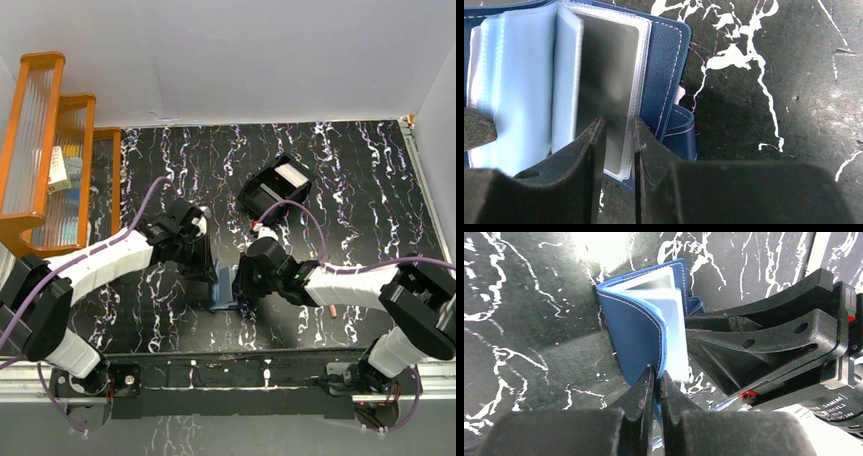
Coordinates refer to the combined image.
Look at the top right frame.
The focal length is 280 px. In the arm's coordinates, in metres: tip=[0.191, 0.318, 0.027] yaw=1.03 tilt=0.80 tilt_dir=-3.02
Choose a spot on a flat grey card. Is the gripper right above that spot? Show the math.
Flat grey card: pixel (607, 82)
Spot straight below the gripper: (616, 124)
Offset right in the image ≈ -0.003 m
Offset up in the image ≈ 0.023 m
Image right, in the arm's axes = (cos(yaw), sin(yaw)) = (cos(1.03), sin(1.03)) = (0.515, 0.857)
Image up, in the arm's axes = (-sin(yaw), cos(yaw)) = (-0.857, 0.515)
Move = offset right × image right + offset up × image up = -0.003 × (0.515, 0.857) + 0.023 × (-0.857, 0.515) = (-0.021, 0.009) m
Target = tip + move = (0.191, 0.318) + (-0.021, 0.009) = (0.170, 0.327) m
Length of the move = √((-0.021)² + 0.009²) = 0.023 m
Lined up (within 0.02 m)? 0.023 ≥ 0.02, so no
